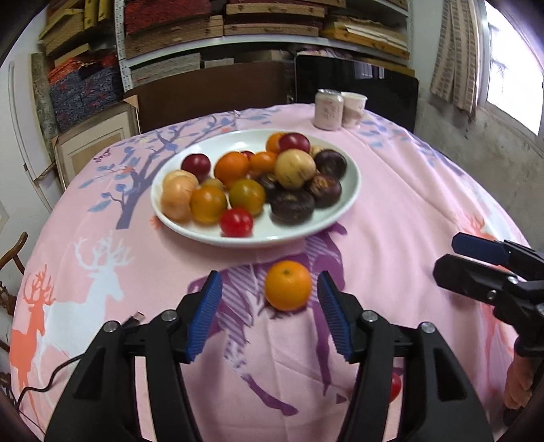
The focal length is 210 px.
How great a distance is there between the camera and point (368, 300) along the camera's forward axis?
154mm

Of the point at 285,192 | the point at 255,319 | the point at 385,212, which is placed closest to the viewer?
the point at 255,319

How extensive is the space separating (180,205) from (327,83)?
1.130 meters

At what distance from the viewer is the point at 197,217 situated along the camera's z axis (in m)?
0.194

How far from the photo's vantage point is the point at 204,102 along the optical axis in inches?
36.68

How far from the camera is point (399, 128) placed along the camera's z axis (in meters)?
0.425

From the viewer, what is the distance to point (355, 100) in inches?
15.34

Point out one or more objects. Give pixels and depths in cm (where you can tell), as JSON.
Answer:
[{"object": "pink tablecloth", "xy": [391, 204], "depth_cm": 24.0}, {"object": "curtained window", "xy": [510, 67]}, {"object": "orange", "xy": [287, 285], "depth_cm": 13.7}, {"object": "plate", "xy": [350, 190], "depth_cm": 20.9}]

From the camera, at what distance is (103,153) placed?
16.52 inches

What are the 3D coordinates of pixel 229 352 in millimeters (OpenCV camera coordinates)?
(-29, 93, 130)

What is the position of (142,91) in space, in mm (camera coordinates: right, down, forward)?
(-663, -701, 789)

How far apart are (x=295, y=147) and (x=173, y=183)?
133 mm

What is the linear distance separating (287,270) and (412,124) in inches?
65.88

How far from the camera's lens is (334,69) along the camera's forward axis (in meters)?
0.872

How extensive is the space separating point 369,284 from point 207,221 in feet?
0.533

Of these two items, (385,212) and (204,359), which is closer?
(204,359)

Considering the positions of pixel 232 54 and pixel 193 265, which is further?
pixel 232 54

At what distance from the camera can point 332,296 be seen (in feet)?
0.309
